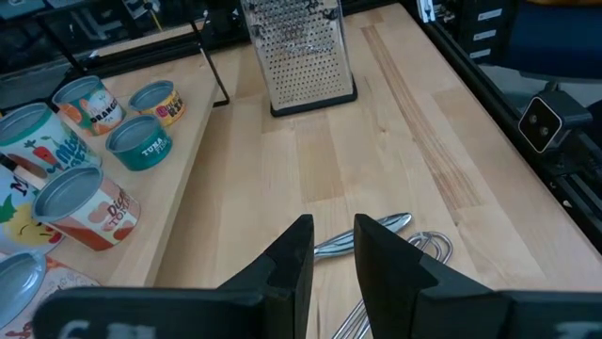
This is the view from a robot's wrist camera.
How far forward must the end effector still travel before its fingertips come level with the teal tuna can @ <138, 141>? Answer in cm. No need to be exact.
I'd say 25 centimetres.

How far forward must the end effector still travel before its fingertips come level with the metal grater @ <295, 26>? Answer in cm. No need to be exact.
I'd say 30 centimetres.

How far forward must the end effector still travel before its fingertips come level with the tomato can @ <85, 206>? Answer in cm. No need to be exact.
I'd say 13 centimetres.

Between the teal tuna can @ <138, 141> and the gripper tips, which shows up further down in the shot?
The gripper tips are further down in the shot.

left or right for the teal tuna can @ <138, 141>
I'd say left.

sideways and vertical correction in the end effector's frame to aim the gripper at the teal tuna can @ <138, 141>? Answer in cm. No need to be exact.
Move 20 centimetres left and 3 centimetres down.

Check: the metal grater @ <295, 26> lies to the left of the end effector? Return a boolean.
true

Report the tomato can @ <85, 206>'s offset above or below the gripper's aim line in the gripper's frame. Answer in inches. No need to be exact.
It's 2 inches down in the gripper's frame.

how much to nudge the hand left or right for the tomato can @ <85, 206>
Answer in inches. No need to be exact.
Estimate: 8 inches left.

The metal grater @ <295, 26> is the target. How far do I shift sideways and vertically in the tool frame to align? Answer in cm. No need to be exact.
Go 2 centimetres left and 10 centimetres up.

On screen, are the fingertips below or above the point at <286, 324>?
In the image, the fingertips are above the point at <286, 324>.

